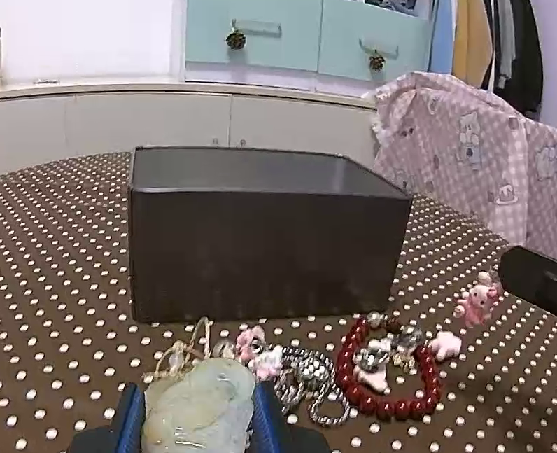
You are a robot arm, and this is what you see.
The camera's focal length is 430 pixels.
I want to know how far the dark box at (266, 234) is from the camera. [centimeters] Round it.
20 cm
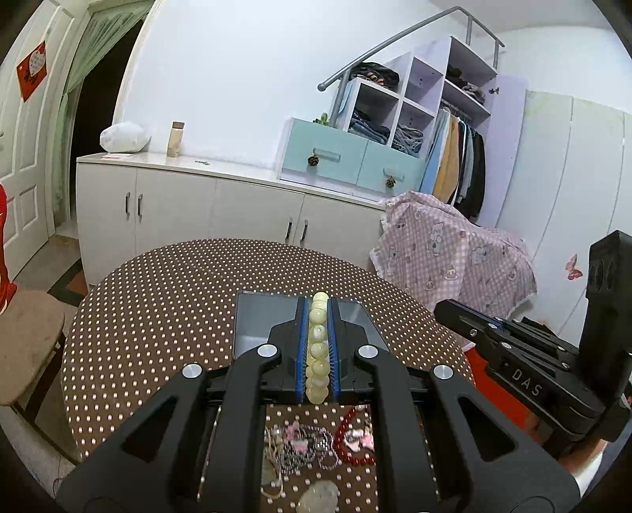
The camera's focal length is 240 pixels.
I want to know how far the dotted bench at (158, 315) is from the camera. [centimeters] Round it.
24 cm
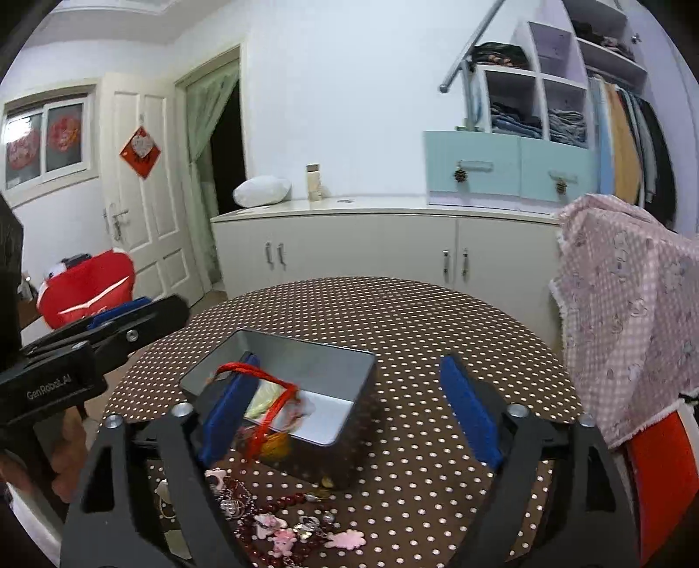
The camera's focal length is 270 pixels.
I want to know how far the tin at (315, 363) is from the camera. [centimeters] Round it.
23 cm
